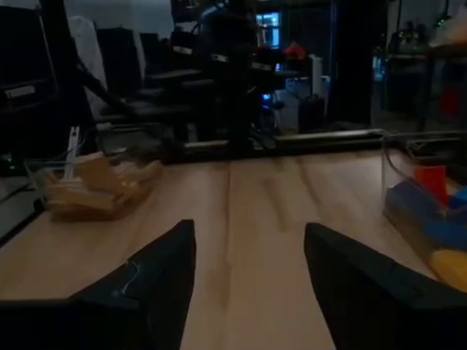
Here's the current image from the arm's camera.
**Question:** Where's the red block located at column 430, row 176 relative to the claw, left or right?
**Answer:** right

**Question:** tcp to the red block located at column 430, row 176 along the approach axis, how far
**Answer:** roughly 30.5 centimetres

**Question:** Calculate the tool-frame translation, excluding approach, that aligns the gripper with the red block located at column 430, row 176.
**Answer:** right: 26.9 centimetres, down: 9.0 centimetres

